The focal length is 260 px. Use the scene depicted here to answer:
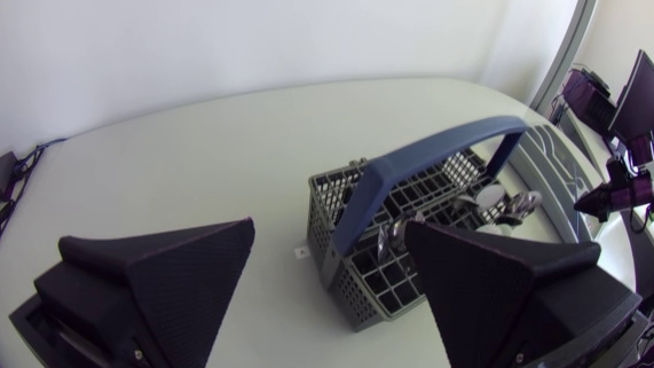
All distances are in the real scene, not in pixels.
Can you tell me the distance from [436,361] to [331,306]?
0.153m

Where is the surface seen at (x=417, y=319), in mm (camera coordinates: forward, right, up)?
(280, 111, -171)

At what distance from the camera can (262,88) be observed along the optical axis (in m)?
0.549

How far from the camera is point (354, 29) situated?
51.4 cm

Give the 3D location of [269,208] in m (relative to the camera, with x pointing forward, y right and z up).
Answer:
(0.358, -0.080, -0.034)

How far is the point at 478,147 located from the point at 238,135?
1.647 ft

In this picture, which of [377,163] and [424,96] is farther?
[424,96]

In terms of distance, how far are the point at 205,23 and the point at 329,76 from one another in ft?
1.049

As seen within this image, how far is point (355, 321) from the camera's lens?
0.254 meters

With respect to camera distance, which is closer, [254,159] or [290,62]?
[254,159]

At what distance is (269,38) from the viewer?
46.1cm

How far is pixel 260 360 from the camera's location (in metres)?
0.232

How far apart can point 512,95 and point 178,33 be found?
55.00 inches

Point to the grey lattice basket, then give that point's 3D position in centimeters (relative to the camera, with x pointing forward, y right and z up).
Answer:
[363,276], at (20.0, 2.9, -7.6)

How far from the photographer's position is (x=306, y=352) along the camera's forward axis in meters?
0.246

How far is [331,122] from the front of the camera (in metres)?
0.494

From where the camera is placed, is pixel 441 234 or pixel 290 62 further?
pixel 290 62

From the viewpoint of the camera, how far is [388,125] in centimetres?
51.0
